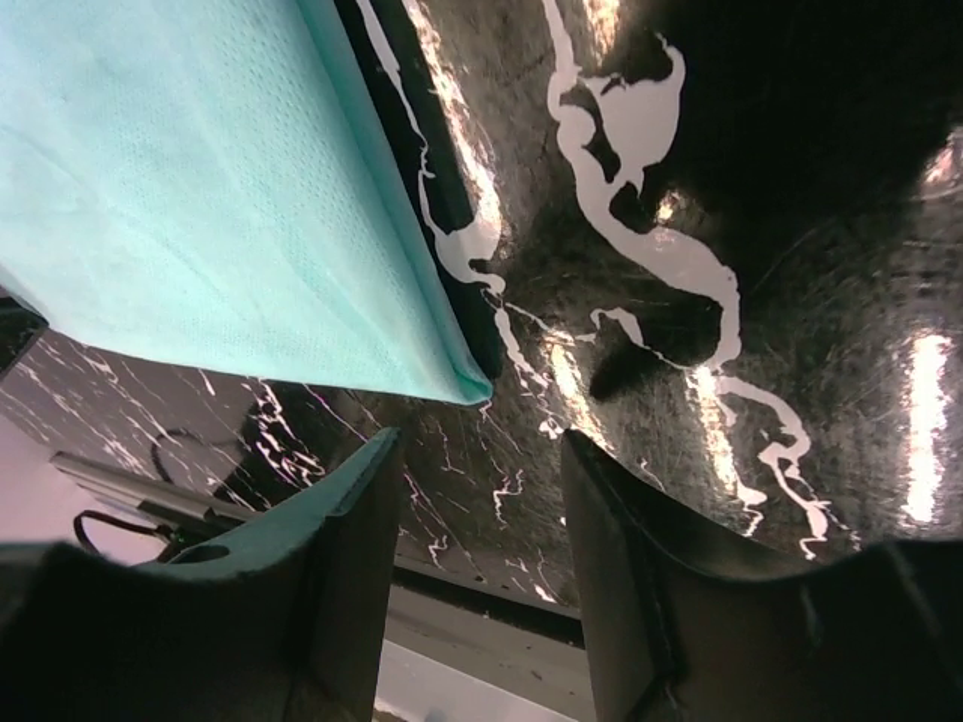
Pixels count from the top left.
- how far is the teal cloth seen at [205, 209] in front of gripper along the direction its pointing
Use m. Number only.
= 0.036
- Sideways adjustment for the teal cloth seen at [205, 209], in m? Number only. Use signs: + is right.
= -0.064
